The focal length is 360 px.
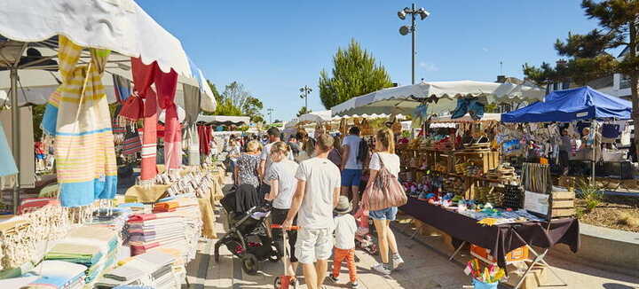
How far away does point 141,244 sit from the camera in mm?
3301

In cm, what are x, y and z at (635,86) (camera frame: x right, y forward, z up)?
(836, 946, 154)

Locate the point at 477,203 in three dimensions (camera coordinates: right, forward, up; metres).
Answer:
(2.28, 5.19, -0.86)

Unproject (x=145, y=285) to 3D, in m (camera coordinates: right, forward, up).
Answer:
(-1.26, 2.58, -1.02)

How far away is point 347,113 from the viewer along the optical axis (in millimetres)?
9438

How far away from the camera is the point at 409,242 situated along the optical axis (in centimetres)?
577

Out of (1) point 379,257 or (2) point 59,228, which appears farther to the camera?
(1) point 379,257

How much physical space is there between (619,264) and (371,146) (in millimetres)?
6929

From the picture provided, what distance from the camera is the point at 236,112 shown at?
47.7 meters

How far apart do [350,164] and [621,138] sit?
48.2 feet

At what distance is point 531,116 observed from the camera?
8359 millimetres

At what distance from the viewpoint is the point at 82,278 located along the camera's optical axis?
2334 mm

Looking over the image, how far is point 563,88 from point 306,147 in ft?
92.1

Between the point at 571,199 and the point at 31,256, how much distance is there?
5.21 metres

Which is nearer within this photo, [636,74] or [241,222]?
[241,222]

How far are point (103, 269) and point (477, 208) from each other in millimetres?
4288

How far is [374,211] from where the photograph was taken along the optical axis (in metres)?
4.41

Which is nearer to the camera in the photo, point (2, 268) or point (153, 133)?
point (2, 268)

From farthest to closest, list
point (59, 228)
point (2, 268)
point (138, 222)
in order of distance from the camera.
1. point (138, 222)
2. point (59, 228)
3. point (2, 268)

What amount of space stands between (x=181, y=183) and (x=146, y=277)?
102 inches

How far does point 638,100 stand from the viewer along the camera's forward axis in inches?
375

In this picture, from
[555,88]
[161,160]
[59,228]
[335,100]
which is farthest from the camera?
[555,88]

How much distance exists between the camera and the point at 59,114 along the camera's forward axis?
2.09 meters
